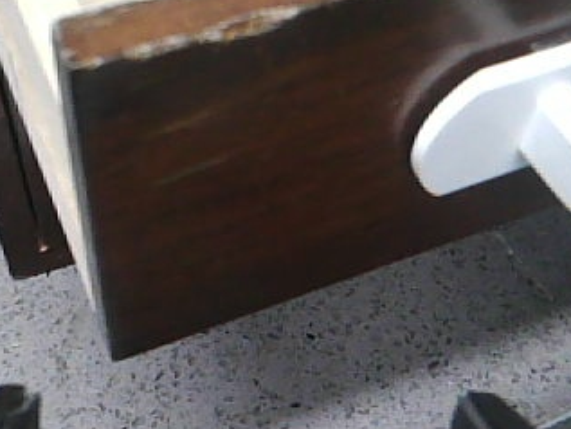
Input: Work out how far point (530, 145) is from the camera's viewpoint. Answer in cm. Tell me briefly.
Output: It's 15.7 centimeters away.
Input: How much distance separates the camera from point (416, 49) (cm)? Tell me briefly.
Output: It's 13.3 centimeters away.
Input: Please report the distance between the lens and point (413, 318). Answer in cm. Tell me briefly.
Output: 31.3 centimeters.
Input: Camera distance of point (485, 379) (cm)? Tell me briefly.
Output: That's 30.0 centimeters.
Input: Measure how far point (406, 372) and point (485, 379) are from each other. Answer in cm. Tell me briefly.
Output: Somewhere around 2.6 centimeters.
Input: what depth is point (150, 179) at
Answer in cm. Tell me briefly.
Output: Approximately 12.9 centimeters.
